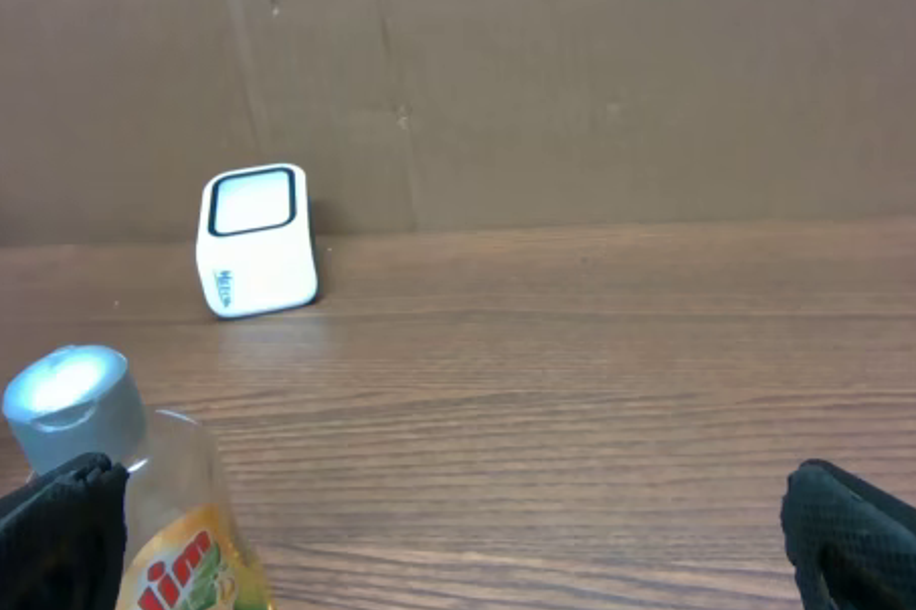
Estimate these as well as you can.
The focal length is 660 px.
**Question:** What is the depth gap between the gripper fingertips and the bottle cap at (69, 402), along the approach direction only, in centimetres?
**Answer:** ~7.5cm

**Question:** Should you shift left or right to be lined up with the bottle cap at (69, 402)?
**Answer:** left

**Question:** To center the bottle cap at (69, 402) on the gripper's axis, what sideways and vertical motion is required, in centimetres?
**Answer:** left: 11.2cm; down: 4.3cm

